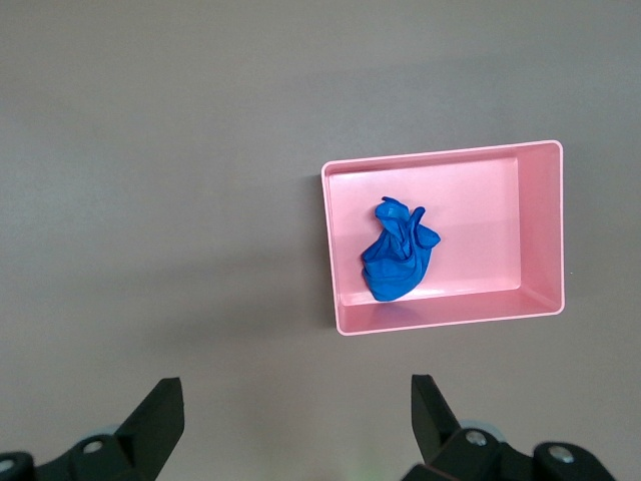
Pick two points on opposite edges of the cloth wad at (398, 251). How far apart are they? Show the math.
True span ≈ 14.8 cm
Edge pixels: (384, 300), (410, 214)
Apparent span = sqrt((410 - 384)^2 + (300 - 214)^2) = 90 px
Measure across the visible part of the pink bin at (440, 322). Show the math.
True span ≈ 33.7 cm
Edge pixels: (329, 249), (563, 225)
Apparent span = sqrt((563 - 329)^2 + (249 - 225)^2) = 235 px
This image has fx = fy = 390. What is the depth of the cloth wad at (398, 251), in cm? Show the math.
Depth = focal length * true span / apparent span = 390 * 14.8 / 90 = 64.1 cm
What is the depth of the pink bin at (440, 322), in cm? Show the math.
Depth = focal length * true span / apparent span = 390 * 33.7 / 235 = 55.9 cm
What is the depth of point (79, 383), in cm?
66.3
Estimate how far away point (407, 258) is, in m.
0.59
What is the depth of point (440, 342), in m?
0.65
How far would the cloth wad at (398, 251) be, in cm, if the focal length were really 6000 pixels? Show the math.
Depth = focal length * true span / apparent span = 6000 * 14.8 / 90 = 986.7 cm
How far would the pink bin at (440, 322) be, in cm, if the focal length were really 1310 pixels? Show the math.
Depth = focal length * true span / apparent span = 1310 * 33.7 / 235 = 187.9 cm
